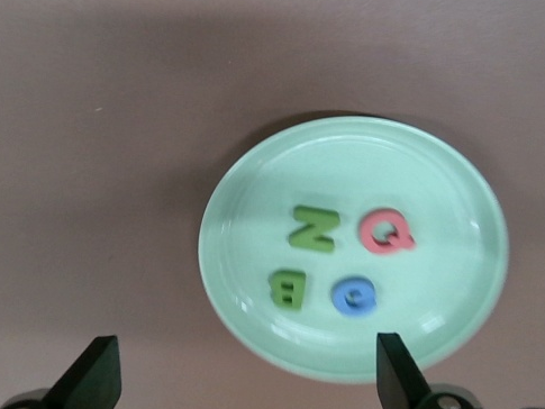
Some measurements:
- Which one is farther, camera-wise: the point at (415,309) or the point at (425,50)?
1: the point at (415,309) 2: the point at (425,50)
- 1
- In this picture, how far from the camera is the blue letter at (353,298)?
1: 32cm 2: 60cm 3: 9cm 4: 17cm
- 1
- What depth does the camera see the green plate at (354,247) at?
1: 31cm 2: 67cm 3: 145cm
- 1
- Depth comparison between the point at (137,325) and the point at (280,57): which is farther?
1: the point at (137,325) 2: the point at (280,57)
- 1
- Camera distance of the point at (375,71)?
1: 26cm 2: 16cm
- 1
